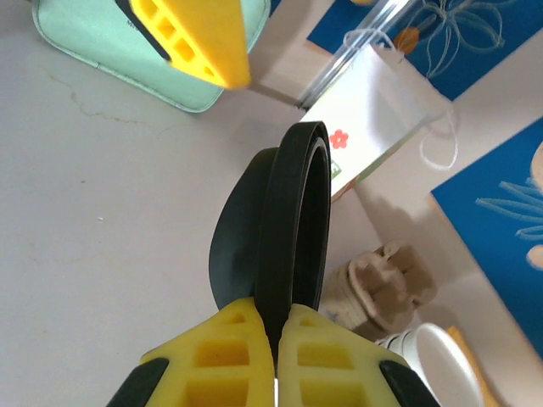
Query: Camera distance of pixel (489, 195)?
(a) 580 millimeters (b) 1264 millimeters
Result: (a) 580 millimeters
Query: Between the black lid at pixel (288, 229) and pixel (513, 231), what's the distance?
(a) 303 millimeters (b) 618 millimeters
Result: (b) 618 millimeters
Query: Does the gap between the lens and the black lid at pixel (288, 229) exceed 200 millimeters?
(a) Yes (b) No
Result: (b) No
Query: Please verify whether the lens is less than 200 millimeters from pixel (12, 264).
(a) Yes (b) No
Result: (b) No
